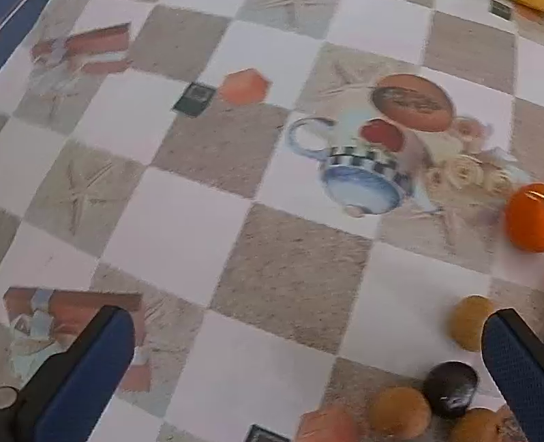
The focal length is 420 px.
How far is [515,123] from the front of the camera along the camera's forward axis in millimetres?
224

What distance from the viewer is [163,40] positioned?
26.8cm

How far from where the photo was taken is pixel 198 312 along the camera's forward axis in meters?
0.202

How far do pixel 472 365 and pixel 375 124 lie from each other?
0.144 m

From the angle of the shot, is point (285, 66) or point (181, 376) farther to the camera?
point (285, 66)

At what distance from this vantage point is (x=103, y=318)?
0.323ft

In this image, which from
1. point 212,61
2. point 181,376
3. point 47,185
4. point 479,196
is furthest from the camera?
point 212,61

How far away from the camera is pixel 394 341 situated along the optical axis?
0.621ft

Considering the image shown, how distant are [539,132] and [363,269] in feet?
0.481

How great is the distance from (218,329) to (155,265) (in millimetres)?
47

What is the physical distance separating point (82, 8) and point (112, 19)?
3.9 cm

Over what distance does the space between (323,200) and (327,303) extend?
5.4 centimetres

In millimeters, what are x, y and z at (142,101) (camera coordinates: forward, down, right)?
(251, -74, -84)

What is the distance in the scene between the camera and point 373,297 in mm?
198

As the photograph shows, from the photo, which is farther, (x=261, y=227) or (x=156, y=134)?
(x=156, y=134)

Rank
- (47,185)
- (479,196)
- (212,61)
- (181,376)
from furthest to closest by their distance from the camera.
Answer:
(212,61) > (47,185) > (479,196) > (181,376)

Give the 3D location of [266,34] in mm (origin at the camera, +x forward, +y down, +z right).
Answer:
(263, -125, -5)

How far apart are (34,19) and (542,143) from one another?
1.359 feet

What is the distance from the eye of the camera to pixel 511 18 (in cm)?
25.7

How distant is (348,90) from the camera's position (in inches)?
9.55

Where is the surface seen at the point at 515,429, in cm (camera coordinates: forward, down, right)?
(16.5, 10.8, 11.8)

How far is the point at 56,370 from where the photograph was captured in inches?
3.12

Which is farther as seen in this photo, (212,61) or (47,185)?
(212,61)
